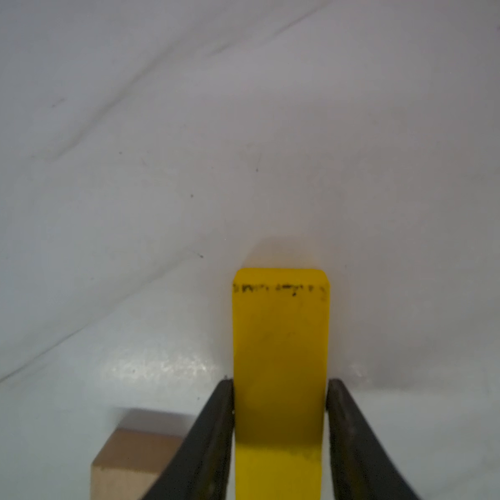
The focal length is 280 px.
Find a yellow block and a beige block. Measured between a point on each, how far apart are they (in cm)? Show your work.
Yellow block: pixel (280, 299), depth ≈ 8.0 cm
Beige block: pixel (133, 457), depth ≈ 9.8 cm
Difference across the image ≈ 7.5 cm
Depth difference = 9.8 − 8.0 = 1.8 cm
Straight-line distance = √(difference across the image² + depth difference²) = √(7.5² + 1.8²) = 7.7 cm
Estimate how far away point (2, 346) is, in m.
0.101
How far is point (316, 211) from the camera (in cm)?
9.3
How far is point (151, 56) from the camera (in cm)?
8.3
